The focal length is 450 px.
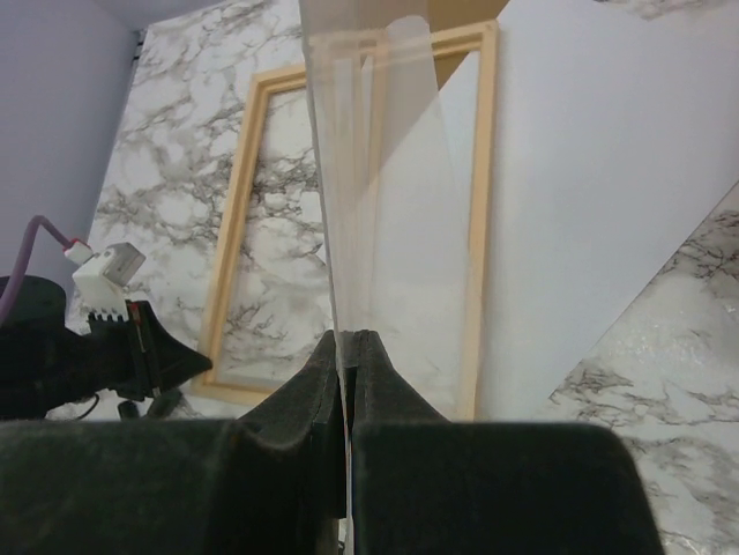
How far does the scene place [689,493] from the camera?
1.148ft

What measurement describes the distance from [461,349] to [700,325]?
0.202 m

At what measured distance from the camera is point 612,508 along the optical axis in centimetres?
3.0

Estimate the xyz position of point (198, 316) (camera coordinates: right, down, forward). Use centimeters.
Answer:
(-23.7, 4.9, 61.4)

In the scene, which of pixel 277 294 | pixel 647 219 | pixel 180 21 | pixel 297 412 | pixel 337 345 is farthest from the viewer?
pixel 180 21

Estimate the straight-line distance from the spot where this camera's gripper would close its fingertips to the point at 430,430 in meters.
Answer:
0.116

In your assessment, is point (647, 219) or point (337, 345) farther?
point (647, 219)

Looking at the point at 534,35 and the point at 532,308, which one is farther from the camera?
the point at 534,35

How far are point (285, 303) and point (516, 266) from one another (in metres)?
0.274

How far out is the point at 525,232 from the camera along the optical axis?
1.464ft

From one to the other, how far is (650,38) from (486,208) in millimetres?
226

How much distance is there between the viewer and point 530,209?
17.70 inches

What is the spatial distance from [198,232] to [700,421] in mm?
615

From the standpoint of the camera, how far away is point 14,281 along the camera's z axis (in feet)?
1.147

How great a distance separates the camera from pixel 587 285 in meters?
0.413

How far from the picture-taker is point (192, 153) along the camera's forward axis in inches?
27.15

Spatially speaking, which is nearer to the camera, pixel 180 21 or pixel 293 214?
pixel 293 214

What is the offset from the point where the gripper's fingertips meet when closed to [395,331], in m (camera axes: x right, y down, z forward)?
(0.031, 0.036, 0.344)

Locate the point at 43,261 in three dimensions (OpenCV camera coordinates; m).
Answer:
(-0.549, -0.030, 0.746)

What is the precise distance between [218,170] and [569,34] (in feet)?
1.570

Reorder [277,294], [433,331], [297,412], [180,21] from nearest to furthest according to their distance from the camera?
[297,412], [433,331], [277,294], [180,21]

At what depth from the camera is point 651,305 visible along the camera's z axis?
0.387m

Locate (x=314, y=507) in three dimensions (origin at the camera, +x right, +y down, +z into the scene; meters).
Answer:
(-0.007, 0.029, 0.058)

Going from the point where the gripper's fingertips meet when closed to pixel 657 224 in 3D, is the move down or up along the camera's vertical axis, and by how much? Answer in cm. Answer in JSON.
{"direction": "up", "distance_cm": 6.9}

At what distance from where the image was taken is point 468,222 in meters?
0.475

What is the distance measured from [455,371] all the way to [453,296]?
76 mm

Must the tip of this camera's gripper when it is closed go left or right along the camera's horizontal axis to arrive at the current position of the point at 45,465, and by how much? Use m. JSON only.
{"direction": "left", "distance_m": 0.017}
